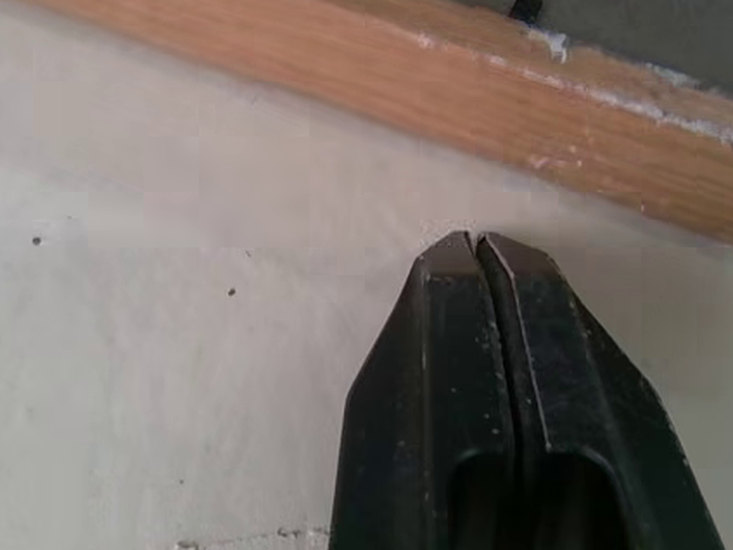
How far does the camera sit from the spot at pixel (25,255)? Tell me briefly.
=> Maybe 10.4 cm.
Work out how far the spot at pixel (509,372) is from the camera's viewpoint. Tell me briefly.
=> I'd say 6.7 cm.
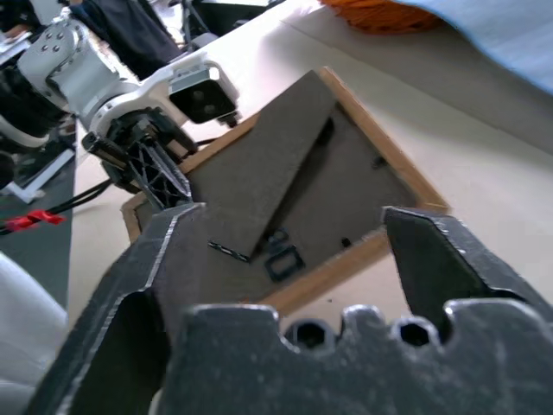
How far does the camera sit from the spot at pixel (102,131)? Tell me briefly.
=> Maybe 23.6 cm.
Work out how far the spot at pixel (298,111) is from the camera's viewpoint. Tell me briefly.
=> I'd say 20.2 cm.
